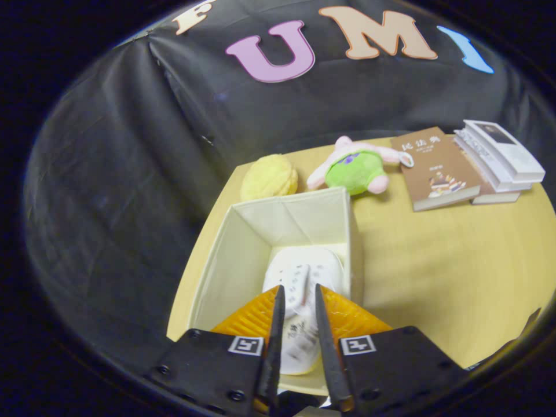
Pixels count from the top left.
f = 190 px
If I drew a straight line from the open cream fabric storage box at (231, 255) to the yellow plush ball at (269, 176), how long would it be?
About 0.246 metres
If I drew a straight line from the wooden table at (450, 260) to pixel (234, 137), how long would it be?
About 0.927 metres
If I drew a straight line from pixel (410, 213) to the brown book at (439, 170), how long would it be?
About 0.135 metres
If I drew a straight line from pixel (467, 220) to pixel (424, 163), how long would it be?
About 0.181 metres
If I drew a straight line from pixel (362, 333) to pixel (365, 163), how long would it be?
About 0.352 metres
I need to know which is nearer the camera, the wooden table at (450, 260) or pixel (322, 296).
Pixel (322, 296)
